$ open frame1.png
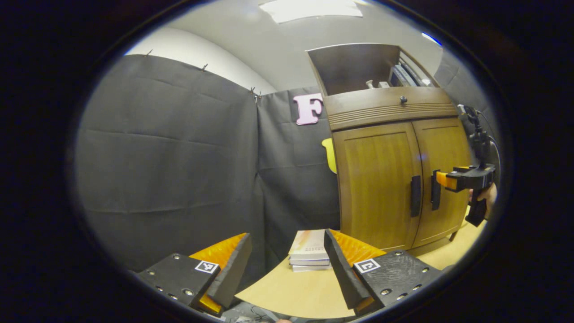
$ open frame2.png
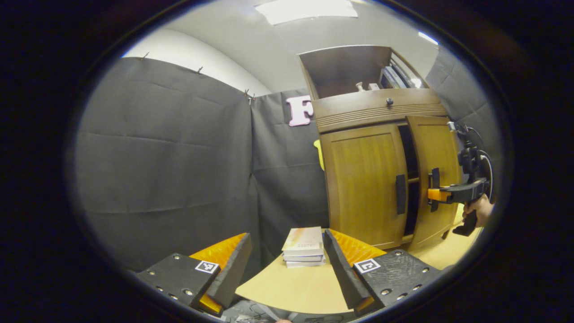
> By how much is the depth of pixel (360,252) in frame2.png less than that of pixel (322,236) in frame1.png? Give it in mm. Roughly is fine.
429
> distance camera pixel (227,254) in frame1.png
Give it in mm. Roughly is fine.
78
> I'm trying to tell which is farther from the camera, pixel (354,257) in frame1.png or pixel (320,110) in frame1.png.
pixel (320,110) in frame1.png
